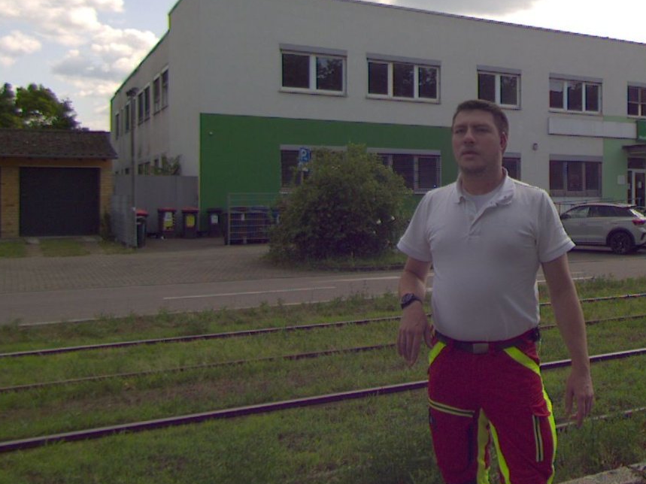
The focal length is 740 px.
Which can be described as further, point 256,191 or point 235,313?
point 256,191

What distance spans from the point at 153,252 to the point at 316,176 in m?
5.32

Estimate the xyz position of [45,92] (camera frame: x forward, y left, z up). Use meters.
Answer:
(46.16, 15.46, 8.37)

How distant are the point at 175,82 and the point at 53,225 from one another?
7817 millimetres

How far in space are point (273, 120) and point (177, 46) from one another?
17.6 feet

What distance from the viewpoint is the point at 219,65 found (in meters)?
28.7

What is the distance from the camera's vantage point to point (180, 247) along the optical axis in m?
22.7

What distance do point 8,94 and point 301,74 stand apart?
19190 mm

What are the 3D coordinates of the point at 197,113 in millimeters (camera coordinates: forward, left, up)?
(28519, 4479, 4581)

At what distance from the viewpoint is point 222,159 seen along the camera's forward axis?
28.9 meters

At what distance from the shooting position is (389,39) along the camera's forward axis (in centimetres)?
3100

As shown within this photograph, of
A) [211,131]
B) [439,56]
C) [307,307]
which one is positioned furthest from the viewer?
[439,56]

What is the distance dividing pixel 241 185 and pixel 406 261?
27.0 m

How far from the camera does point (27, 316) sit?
10557mm

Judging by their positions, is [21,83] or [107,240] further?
[21,83]

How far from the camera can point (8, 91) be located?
4471 centimetres

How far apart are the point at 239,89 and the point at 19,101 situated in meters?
21.7

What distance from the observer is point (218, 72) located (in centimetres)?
2869

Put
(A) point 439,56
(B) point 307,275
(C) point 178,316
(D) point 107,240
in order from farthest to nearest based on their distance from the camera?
(A) point 439,56 → (D) point 107,240 → (B) point 307,275 → (C) point 178,316

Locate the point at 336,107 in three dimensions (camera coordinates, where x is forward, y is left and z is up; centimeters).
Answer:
(3036, -57, 525)

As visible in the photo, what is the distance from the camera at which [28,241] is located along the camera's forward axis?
24.5 meters

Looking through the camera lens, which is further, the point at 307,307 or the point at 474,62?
the point at 474,62

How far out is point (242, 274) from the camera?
53.1ft
